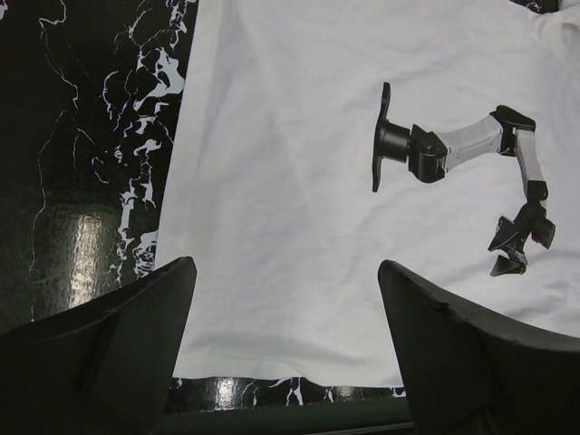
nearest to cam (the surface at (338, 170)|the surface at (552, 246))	the surface at (338, 170)
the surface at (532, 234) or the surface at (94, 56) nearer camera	the surface at (94, 56)
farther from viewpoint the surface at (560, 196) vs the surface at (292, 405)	the surface at (560, 196)
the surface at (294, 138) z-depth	34 cm
